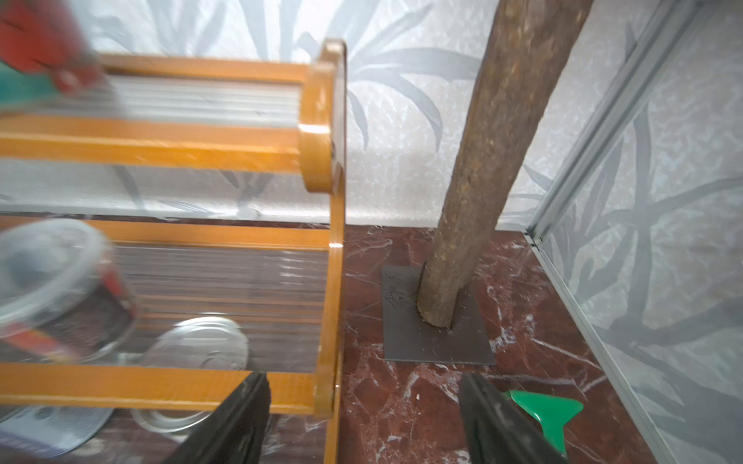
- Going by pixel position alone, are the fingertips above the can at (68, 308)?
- no
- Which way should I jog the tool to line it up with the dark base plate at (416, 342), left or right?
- right
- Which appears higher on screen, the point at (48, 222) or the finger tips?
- the point at (48, 222)
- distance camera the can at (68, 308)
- 14.1 centimeters
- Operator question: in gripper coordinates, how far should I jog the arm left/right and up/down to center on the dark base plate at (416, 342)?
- 6.9 centimeters right / 18.8 centimeters down
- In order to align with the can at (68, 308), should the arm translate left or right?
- left
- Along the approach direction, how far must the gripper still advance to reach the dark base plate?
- 18.9 centimeters
